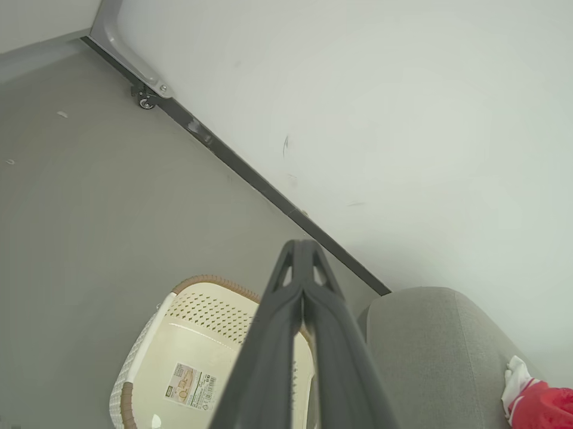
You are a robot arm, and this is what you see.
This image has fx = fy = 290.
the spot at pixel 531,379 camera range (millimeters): 526
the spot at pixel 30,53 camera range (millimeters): 585
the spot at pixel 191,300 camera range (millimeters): 513
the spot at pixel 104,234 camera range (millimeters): 555
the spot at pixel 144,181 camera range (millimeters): 660
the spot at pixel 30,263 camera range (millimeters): 464
